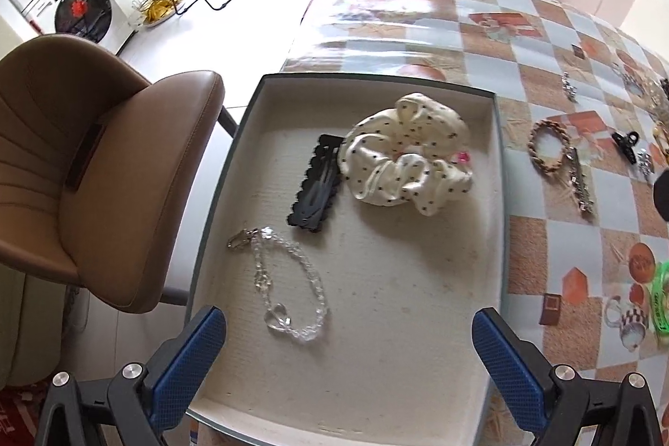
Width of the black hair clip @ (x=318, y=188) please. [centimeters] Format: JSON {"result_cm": 2.9}
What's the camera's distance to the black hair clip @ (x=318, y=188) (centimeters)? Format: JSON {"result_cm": 22.7}
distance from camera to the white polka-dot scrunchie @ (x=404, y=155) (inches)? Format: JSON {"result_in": 7.9}
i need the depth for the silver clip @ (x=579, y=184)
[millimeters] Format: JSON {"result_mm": 209}
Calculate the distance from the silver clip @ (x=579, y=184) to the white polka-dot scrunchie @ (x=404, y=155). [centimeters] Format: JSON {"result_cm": 17.4}
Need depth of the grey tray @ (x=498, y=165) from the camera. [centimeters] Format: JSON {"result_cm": 20.1}
